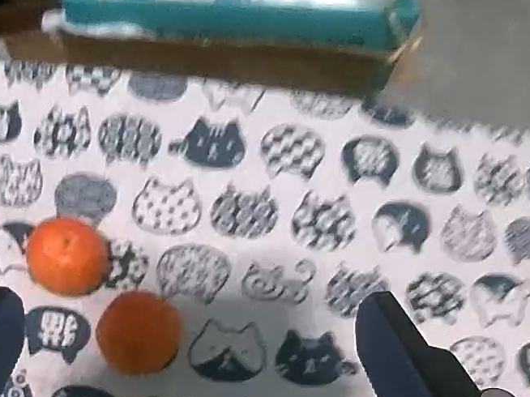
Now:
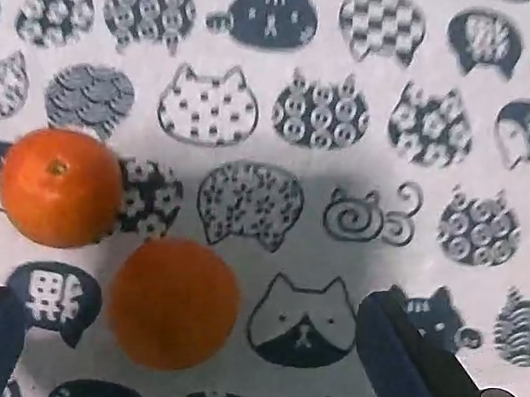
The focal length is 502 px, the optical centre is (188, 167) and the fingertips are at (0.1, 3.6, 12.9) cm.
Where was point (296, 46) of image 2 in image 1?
[229, 166]
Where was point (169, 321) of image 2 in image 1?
[135, 342]
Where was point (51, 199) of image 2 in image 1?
[61, 263]
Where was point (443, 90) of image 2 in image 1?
[334, 196]
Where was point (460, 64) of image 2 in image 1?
[349, 177]
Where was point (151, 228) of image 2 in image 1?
[126, 287]
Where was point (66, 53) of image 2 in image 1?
[70, 164]
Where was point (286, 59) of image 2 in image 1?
[222, 175]
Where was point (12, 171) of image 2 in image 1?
[34, 244]
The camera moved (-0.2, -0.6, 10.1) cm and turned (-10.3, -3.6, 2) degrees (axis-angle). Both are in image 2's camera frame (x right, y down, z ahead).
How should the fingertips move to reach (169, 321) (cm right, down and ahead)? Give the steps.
Match in image 1: (135, 342)
Lens distortion: small
Without the rotation = (135, 342) rotated by (10.3, 3.6, -2) degrees = (173, 246)
Shift in y = 246 - 321 = -75 px
Pixels from centre = 246 - 167 = 79 px
Depth = (focal length * move down - pixels from centre * move ahead) / shift = (502 * (-0.6) - 79 * 10.1) / (-75) = (-301.2 - 797.9) / (-75) = -1099.1 / (-75) = 14.7 cm
Right of the camera ~ -0.6 cm
Down from the camera ~ 4.7 cm
From the fingertips = (right, down, depth) - fingertips = (-0.6, 4.7, 14.7) - (0.1, 3.6, 12.9) = (-0.7, 1.1, 1.8) cm
Would closing now pinch that exact spot? maybe
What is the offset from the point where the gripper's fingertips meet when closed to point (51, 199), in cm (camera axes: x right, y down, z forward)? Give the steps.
Match in image 1: (61, 263)
Lens distortion: small
Without the rotation = (61, 263) rotated by (10.3, 3.6, -2) degrees = (98, 175)
Shift in x = 98 - 51 = 47 px
Pixels from centre = 98 - 188 = -90 px
Depth = (focal length * move right - pixels from centre * move ahead) / shift = (502 * (-0.2) - (-90) * 10.1) / 47 = (-100.4 - (-909)) / 47 = 808.6 / 47 = 17.2 cm
Right of the camera = (x - centre x) * depth / focal length = (51 - 188) * 17.2 / 502 = -4.7 cm
Down from the camera = (y - centre y) * depth / focal length = (199 - 167) * 17.2 / 502 = 1.1 cm
From the fingertips = (right, down, depth) - fingertips = (-4.7, 1.1, 17.2) - (0.1, 3.6, 12.9) = (-4.8, -2.5, 4.3) cm
Would closing now pinch that exact spot? no
